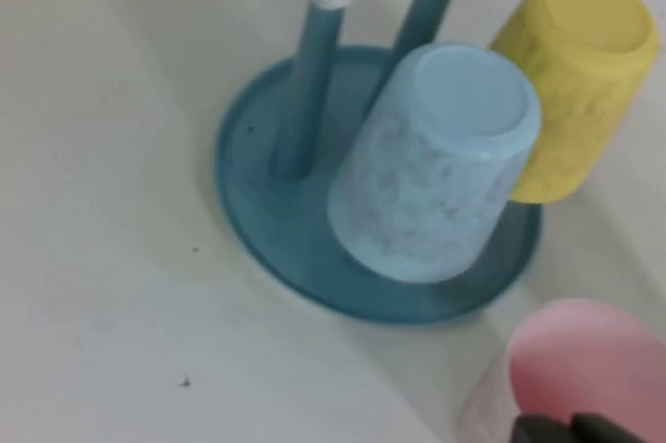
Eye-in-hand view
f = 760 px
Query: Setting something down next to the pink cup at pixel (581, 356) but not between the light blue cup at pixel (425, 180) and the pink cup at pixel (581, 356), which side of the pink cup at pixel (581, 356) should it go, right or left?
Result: Right.
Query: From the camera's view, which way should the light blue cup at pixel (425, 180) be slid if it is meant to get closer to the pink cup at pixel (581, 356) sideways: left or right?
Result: Right.
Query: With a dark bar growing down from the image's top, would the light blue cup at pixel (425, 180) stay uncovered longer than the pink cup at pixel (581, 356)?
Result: No.
